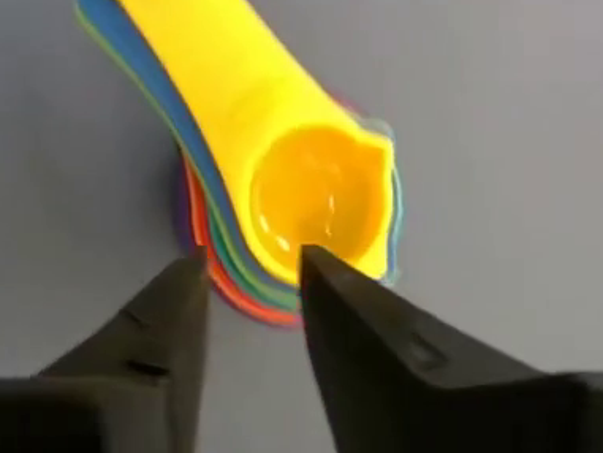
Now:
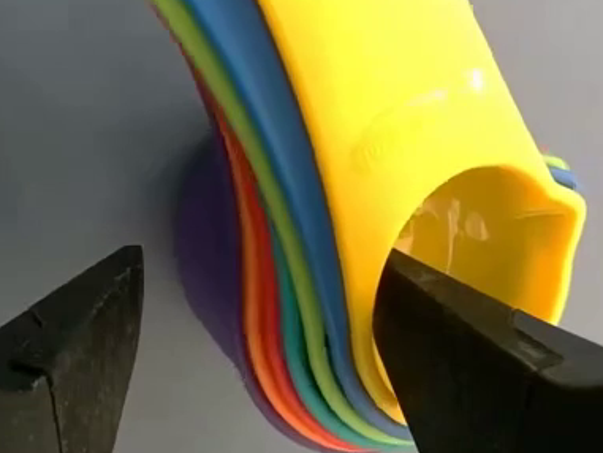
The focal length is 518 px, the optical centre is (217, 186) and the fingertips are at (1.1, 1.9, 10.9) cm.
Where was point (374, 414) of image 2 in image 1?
[268, 279]
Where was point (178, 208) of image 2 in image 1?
[173, 202]
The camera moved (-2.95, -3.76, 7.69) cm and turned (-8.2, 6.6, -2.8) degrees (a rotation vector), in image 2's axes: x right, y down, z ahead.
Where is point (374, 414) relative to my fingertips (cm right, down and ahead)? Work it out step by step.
In image 1: (268, 279)
Lens distortion: small
With the camera's turn undone = (268, 279) rotated by (8.2, -6.6, 2.8) degrees = (205, 204)
Shift in y = 204 − 414 = -210 px
Pixels from centre = 204 − 186 = 18 px
Depth = (focal length × move down − pixels from centre × move ahead) ÷ shift = (518 × (-3.76) − 18 × 7.69) ÷ (-210) = (-1947.68 − 138.42) ÷ (-210) = -2086.1 ÷ (-210) = 9.9 cm
Right of the camera = (x − centre x) × depth ÷ focal length = (374 − 217) × 9.9 ÷ 518 = 3.0 cm
Down from the camera = (y − centre y) × depth ÷ focal length = (414 − 186) × 9.9 ÷ 518 = 4.4 cm
From the fingertips = (right, down, depth) − fingertips = (3.0, 4.4, 9.9) − (1.1, 1.9, 10.9) = (1.9, 2.5, -1.0) cm
Would closing now pinch that exact spot? no
